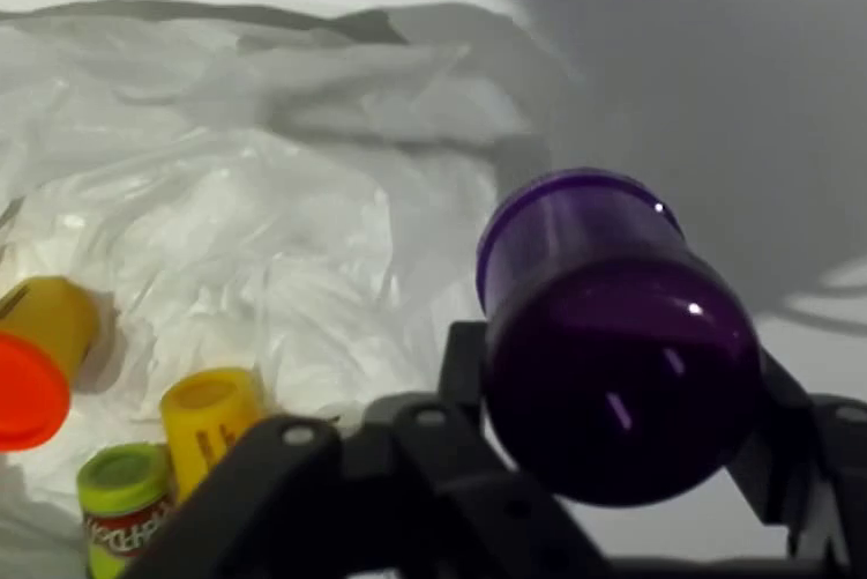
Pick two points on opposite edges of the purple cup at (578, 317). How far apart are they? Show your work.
Real size: about 6.5 cm
Endpoints: (498, 209), (701, 481)
Size in pixels = sqrt((701 - 498)^2 + (481 - 209)^2) = 339 px
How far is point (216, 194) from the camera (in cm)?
31.3
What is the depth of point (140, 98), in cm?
27.0
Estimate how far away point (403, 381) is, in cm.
35.5
